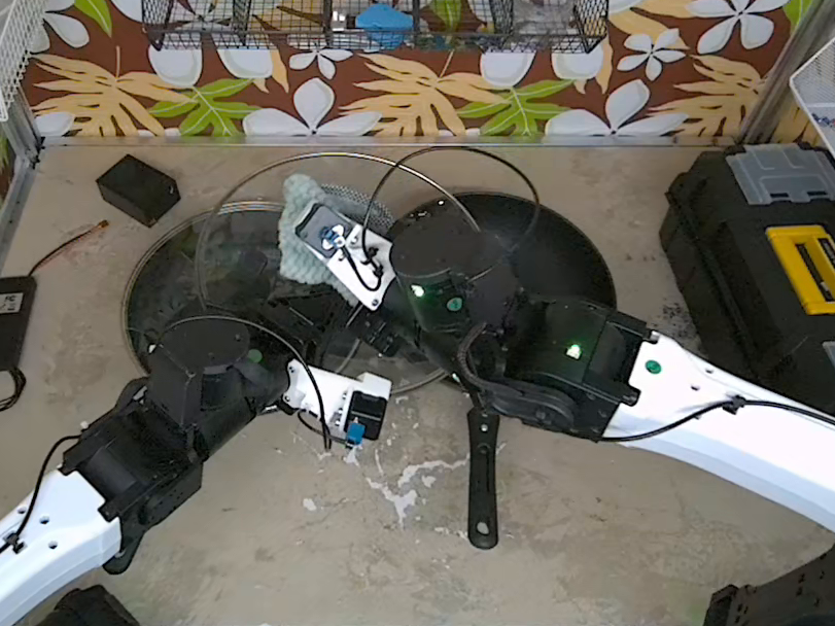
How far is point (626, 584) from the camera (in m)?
0.821
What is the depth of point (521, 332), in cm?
50.5
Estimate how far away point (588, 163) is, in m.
1.204
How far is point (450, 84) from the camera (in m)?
1.193
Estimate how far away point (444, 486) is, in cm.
88.6
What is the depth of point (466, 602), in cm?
80.8
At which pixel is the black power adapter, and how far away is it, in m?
(0, 326), 1.001 m
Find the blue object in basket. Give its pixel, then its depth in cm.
(387, 24), 95.2 cm
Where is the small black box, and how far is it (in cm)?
(130, 184), 114.6 cm
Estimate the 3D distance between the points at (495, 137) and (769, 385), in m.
0.587
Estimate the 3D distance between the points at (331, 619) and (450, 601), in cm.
12.9
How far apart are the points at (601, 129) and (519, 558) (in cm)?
71.9
